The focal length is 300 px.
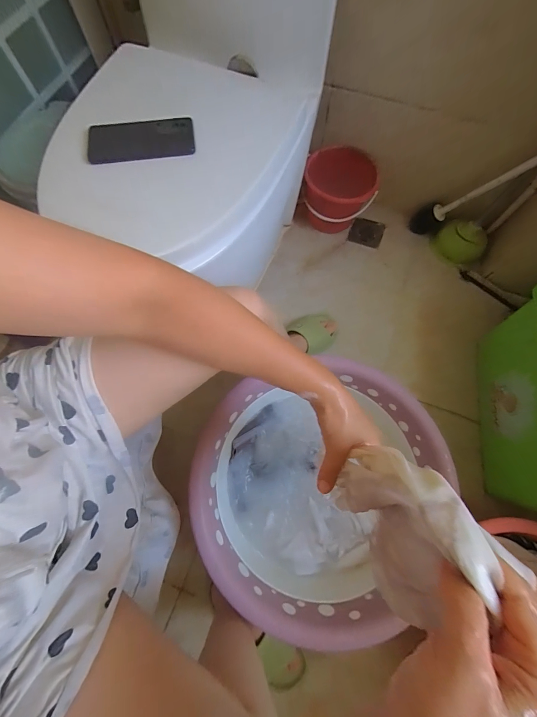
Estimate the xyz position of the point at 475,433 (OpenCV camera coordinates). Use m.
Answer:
(0.543, 0.196, 0.774)

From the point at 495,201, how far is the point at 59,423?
111.2 cm

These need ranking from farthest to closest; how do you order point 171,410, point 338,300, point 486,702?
point 338,300 → point 171,410 → point 486,702

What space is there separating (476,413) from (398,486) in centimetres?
69.8

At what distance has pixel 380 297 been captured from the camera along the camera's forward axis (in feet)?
2.995

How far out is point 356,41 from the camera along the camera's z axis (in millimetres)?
692

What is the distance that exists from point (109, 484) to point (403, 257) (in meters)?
0.982

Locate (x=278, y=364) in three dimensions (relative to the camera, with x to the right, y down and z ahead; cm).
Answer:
(1.0, 0.6, 29.9)

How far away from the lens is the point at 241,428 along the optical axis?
2.270 feet

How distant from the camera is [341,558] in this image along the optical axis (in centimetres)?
63.2

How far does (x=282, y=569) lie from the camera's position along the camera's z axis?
620mm

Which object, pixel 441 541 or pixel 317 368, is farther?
pixel 317 368

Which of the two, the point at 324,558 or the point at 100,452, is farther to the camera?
the point at 324,558

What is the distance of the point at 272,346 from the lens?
29.0 centimetres

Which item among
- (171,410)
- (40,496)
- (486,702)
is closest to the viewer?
(486,702)

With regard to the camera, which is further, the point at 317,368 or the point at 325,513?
the point at 325,513

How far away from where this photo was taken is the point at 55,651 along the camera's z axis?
0.926ft

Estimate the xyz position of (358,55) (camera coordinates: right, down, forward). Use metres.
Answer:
(0.217, -0.731, 0.714)

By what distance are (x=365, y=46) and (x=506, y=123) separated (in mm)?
424

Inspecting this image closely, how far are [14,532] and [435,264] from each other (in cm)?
110.1

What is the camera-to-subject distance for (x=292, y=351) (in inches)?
11.73

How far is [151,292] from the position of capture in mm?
241

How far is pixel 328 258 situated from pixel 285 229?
0.179 meters
